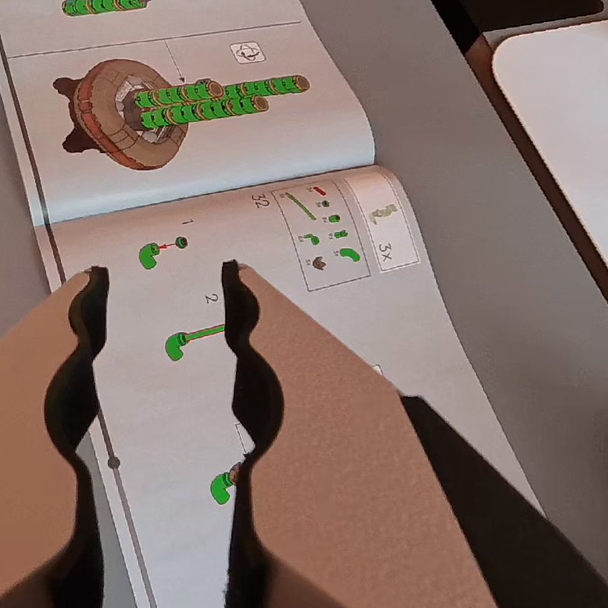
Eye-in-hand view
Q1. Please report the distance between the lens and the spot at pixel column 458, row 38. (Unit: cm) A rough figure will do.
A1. 42 cm

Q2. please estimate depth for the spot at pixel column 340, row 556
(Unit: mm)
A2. 73 mm

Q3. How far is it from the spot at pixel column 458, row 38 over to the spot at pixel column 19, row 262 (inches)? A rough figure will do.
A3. 12 in

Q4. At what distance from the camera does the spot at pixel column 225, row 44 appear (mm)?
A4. 343 mm

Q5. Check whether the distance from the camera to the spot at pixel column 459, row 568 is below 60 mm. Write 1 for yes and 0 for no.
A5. 0

